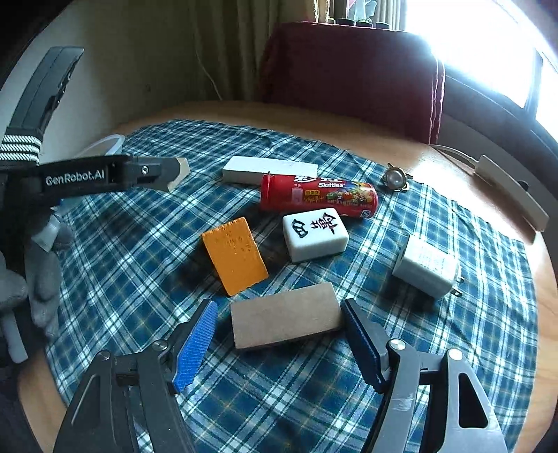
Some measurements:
For a robot that picked up the white charger, which way would it carry it to reach the orange block at 233,250, left or right in the frame?
left
In the picture, would the white charger be moved right or left to get to the white block at 318,233?
left
Is the white block at 318,233 narrow enough to go between the gripper's fingers at their full opening of 8 cm?
yes
Would you say the orange block at 233,250 is wider than 6 cm?
no
